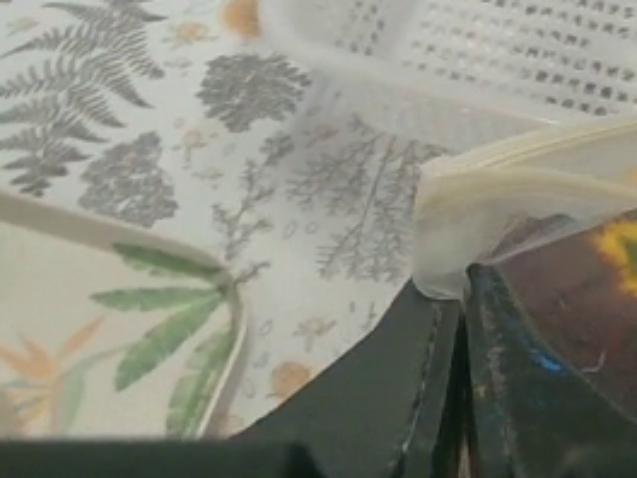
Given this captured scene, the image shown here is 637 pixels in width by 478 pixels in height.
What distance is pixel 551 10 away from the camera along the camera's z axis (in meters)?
0.551

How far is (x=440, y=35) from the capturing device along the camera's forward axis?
1.807ft

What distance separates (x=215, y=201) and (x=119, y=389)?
110mm

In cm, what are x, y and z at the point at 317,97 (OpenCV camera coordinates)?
(0.0, -8.1, 54.2)

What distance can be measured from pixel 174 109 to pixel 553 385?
478 millimetres

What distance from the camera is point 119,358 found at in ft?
1.557

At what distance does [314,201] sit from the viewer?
0.509m

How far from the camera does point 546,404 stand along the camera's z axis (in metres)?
0.087

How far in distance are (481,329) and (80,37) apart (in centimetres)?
52.0

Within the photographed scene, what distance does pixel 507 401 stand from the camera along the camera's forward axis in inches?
3.45

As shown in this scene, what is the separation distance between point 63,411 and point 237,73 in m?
0.210

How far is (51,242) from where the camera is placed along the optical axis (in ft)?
1.680

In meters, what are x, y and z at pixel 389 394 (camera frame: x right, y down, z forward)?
(0.007, 0.015, 0.092)

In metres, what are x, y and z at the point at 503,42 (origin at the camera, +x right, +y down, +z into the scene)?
(0.109, -0.116, 0.543)

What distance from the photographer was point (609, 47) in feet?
1.744

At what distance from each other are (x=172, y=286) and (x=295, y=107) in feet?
0.408

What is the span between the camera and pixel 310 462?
3.7cm

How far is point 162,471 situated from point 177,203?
19.27 inches
